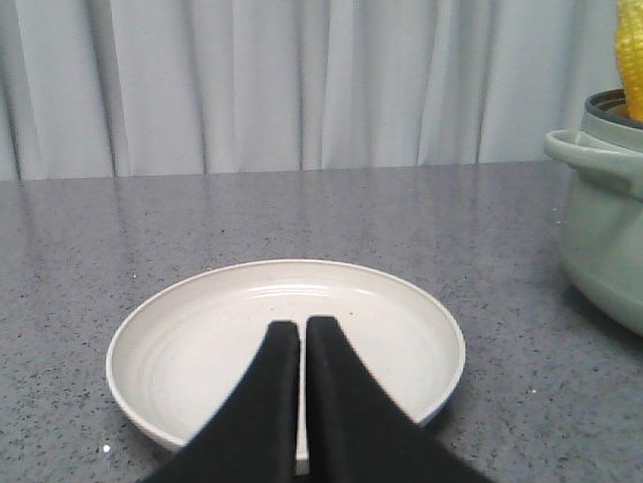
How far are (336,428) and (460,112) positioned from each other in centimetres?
74.2

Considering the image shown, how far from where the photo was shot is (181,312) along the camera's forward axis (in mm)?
375

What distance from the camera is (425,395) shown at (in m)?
0.301

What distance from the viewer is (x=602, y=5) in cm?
74.4

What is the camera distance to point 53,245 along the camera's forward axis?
535mm

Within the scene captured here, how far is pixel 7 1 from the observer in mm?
673

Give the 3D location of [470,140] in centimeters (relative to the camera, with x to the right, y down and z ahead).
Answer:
(20.3, -13.8, 78.7)

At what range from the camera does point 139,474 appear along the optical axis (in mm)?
270

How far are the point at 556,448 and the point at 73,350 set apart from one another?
11.20 inches

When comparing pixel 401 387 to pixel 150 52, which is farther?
pixel 150 52

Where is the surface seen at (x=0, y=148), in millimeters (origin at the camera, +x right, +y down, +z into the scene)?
(-418, -121, 731)

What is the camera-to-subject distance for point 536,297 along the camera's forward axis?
1.409 feet

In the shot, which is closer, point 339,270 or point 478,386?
point 478,386

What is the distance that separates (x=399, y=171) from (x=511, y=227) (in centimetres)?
22.7

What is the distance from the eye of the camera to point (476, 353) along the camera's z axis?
0.363 meters

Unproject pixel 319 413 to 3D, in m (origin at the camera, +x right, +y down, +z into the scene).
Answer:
(0.000, 0.025, 0.086)

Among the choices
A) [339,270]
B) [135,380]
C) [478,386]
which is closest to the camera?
[135,380]

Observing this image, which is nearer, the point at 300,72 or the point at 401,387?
the point at 401,387

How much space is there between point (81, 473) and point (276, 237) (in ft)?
0.996

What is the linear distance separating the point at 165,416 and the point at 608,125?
0.300m

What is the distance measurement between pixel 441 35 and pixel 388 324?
0.475 metres

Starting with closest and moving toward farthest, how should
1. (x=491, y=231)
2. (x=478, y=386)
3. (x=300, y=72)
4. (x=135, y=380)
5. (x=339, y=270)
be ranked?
(x=135, y=380) → (x=478, y=386) → (x=339, y=270) → (x=491, y=231) → (x=300, y=72)

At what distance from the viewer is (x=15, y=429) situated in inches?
11.79
